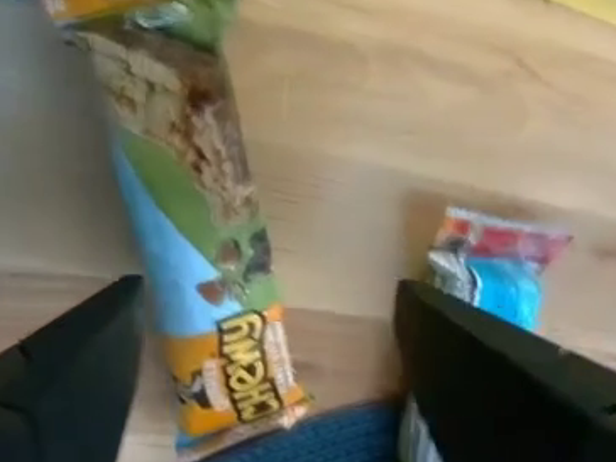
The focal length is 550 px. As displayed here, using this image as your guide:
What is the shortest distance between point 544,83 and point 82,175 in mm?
131

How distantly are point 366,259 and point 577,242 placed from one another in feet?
0.24

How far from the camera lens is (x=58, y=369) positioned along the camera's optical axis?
0.06 meters

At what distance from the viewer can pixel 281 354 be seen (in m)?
0.15

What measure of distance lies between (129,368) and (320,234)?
76mm

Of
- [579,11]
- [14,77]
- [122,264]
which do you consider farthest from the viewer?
[579,11]

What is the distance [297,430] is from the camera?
169 millimetres

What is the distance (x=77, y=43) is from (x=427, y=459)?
144mm

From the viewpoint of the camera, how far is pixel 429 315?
0.308ft

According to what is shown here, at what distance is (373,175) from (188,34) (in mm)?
65

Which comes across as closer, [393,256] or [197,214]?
[197,214]

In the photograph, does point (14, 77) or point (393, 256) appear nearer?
point (14, 77)

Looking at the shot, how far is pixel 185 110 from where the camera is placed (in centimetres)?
11.6

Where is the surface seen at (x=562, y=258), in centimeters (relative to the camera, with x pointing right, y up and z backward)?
(8.0, -0.8, -18.8)

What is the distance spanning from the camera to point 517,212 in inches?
6.92

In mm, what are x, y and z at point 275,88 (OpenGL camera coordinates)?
(-9, 36, -139)

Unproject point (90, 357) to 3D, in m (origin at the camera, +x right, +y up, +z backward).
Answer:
(-0.029, -0.017, -0.071)

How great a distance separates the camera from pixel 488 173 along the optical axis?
6.63 inches

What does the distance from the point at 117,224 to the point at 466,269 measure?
0.10 meters

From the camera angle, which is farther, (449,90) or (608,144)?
(608,144)

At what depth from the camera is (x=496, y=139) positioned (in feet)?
0.54

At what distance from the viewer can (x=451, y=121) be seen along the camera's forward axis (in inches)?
6.26

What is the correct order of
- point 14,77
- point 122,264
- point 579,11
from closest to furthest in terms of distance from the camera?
point 14,77 → point 122,264 → point 579,11
